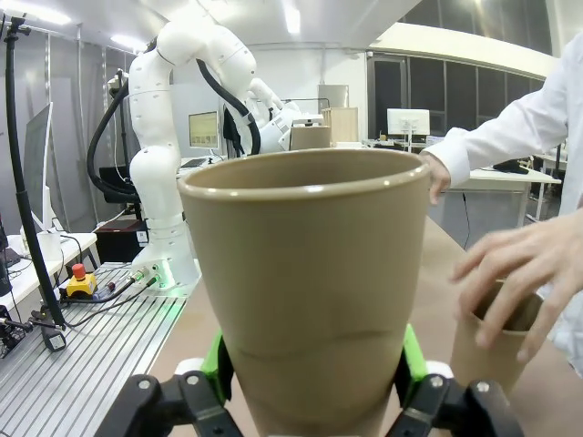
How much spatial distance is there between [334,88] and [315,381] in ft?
20.07

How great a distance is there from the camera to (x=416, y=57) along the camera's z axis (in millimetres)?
5338

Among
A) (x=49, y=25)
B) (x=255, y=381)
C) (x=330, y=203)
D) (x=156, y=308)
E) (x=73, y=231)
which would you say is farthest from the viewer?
(x=73, y=231)

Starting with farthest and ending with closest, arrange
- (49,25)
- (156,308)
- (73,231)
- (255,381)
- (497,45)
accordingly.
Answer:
(497,45)
(73,231)
(49,25)
(156,308)
(255,381)

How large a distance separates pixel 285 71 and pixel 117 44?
2.96 m

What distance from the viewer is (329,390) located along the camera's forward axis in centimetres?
8.5

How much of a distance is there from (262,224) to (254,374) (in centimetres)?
5.1

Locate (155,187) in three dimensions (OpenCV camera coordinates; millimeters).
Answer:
(-341, -108, 760)

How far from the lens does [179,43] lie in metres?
0.68

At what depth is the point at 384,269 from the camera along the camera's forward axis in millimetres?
71

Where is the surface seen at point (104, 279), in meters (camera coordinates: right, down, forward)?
(-0.609, 0.159, 0.930)

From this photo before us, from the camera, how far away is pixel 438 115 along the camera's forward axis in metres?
5.72

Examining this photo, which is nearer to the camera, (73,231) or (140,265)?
(140,265)

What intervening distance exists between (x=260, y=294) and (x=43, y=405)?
27.13 inches

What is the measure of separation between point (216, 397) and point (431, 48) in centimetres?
666.9

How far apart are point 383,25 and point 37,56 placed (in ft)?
15.54

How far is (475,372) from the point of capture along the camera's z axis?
23.2 centimetres

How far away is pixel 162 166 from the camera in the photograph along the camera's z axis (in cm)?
75.2

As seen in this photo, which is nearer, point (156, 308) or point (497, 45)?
point (156, 308)

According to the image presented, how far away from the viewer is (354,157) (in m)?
0.11

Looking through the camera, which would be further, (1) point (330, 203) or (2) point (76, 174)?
(2) point (76, 174)

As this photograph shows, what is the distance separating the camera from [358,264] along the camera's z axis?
68mm

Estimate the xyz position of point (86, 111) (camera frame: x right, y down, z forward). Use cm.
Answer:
(-268.3, -155.8, 347.8)
